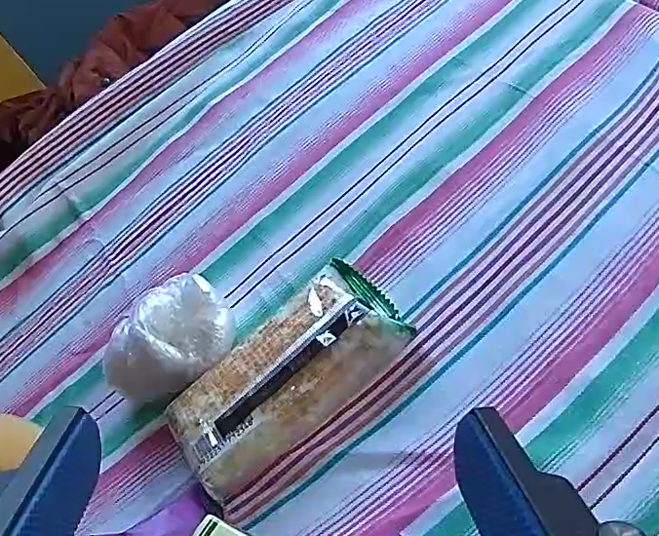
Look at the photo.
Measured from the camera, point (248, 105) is 0.38 m away.
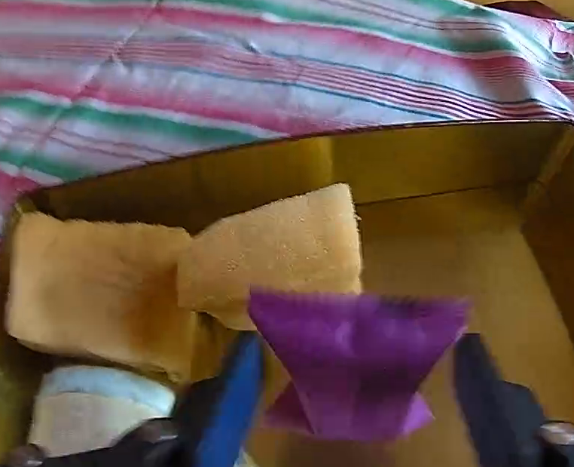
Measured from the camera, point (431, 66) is 0.29 m away.
